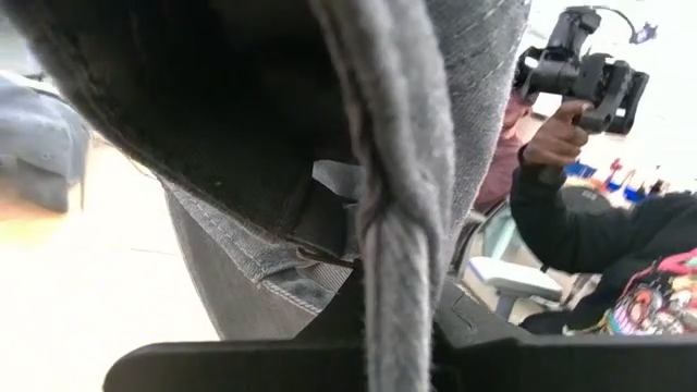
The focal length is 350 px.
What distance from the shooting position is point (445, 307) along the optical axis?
0.068m

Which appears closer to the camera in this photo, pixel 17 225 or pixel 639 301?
pixel 17 225

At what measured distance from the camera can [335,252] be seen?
0.108m

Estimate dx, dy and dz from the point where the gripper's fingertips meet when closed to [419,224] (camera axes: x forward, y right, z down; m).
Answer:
(-0.047, 0.002, -0.015)

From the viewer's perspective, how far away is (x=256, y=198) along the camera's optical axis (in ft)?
0.323

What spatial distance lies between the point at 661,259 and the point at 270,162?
0.711m

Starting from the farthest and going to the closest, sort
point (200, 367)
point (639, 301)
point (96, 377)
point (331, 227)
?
1. point (639, 301)
2. point (96, 377)
3. point (331, 227)
4. point (200, 367)

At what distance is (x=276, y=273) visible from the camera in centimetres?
13.2

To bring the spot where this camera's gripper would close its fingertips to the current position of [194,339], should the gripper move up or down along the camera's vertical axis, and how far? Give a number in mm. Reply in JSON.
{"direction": "down", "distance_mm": 98}

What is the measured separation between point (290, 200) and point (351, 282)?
0.115 feet

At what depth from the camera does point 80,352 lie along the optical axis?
243 millimetres

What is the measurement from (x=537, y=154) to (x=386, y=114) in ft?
1.935

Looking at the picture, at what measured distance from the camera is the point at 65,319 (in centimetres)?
26.1

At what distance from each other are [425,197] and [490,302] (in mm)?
790

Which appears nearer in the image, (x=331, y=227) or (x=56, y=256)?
(x=331, y=227)

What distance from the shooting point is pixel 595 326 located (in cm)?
60.4

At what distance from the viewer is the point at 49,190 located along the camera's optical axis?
0.359 meters

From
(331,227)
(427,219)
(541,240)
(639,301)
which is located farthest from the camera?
(541,240)

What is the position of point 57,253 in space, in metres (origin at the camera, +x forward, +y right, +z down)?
(0.318, -0.269, 0.049)

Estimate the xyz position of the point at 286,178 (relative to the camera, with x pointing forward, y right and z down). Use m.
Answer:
(0.106, -0.019, -0.006)

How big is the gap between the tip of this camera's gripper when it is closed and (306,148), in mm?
43

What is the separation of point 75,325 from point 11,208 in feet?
0.593

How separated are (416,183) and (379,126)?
1.2 cm

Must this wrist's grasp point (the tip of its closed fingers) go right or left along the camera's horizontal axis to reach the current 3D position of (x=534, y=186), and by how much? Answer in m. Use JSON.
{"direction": "right", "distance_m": 0.308}

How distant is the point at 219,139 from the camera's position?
0.096 metres

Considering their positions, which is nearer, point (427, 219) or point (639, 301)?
point (427, 219)

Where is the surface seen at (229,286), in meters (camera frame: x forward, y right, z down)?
(0.148, -0.052, 0.037)
